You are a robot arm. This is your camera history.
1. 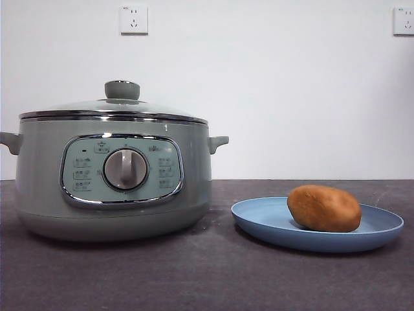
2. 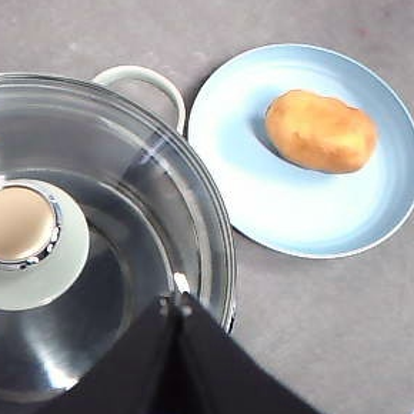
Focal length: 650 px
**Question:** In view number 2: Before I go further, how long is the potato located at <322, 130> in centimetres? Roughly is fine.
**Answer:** 9 cm.

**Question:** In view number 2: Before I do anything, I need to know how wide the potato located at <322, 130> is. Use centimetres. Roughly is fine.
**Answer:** 6 cm, roughly.

